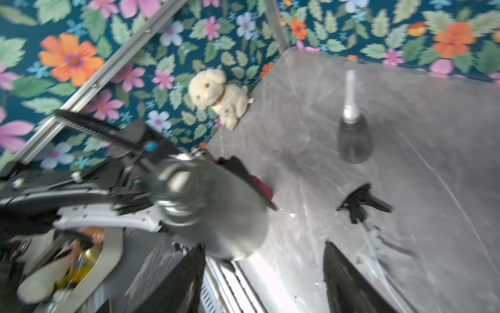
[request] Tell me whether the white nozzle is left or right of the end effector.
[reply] right
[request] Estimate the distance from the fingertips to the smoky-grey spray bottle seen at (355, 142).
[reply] approx. 38.1 centimetres
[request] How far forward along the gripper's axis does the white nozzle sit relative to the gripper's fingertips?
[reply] approx. 27.5 centimetres
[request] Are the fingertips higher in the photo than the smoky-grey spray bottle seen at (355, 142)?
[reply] no
